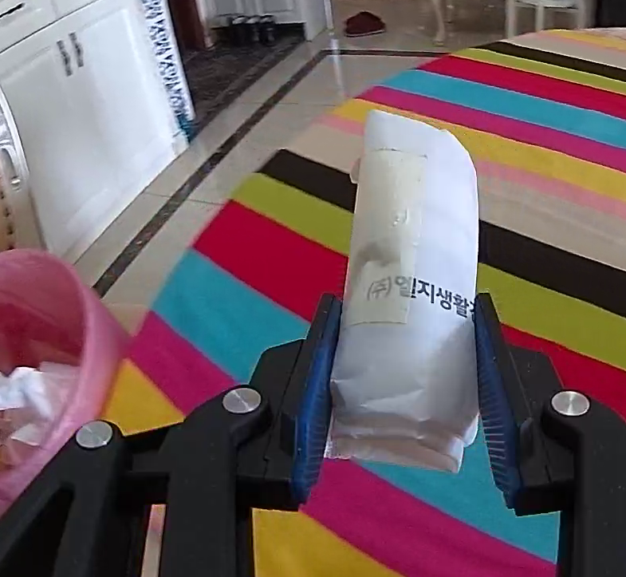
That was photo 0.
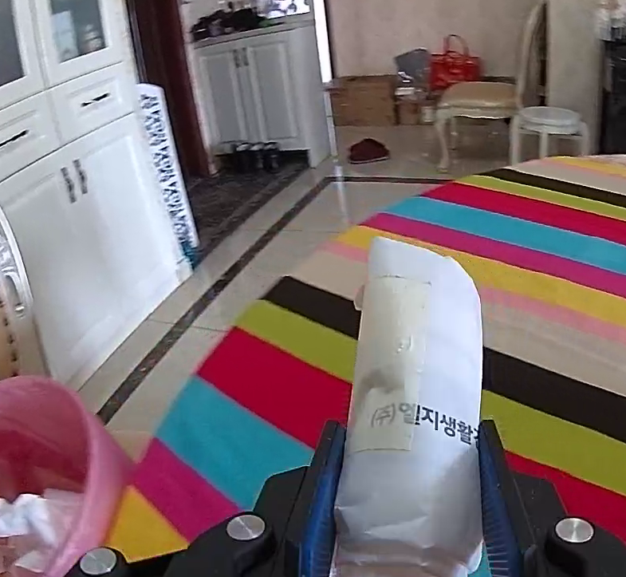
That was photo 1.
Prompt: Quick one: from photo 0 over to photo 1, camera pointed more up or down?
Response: up

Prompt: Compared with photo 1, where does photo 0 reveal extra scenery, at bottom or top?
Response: bottom

